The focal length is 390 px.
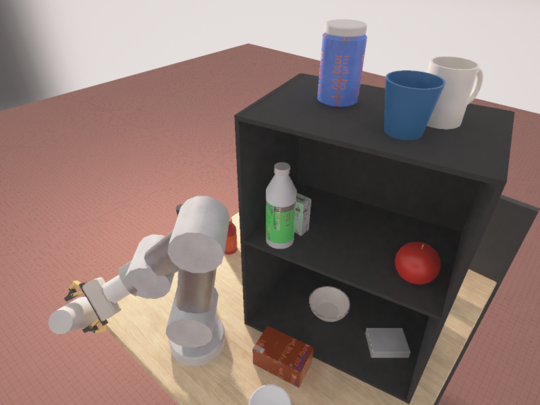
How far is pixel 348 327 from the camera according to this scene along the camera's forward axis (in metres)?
1.014

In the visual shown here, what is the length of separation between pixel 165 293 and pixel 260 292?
25.5 cm

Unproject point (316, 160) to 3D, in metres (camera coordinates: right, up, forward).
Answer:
(0.118, 0.104, 0.974)

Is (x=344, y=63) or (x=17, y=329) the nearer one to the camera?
(x=344, y=63)

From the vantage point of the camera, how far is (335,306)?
1065mm

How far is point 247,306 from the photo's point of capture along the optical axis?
99.0 cm

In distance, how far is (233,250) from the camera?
1.237m

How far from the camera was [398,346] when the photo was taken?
944mm

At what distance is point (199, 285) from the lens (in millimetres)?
807

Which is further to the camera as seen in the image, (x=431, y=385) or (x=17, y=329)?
(x=17, y=329)

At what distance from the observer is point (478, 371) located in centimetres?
181.1

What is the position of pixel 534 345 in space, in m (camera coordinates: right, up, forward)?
(1.310, -0.708, 1.927)

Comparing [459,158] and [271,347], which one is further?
[271,347]

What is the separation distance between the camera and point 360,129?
0.644 metres

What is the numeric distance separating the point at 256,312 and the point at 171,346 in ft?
0.770

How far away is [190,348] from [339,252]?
431mm

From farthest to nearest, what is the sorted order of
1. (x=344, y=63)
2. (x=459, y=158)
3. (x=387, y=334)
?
(x=387, y=334)
(x=344, y=63)
(x=459, y=158)

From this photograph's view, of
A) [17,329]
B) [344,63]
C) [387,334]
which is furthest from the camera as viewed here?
[17,329]

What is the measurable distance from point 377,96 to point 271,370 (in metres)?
0.651

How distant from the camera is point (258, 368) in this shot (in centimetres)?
92.9

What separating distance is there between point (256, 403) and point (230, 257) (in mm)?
474

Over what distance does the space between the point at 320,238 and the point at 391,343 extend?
1.099 feet

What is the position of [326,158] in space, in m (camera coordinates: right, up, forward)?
(0.139, 0.107, 0.957)
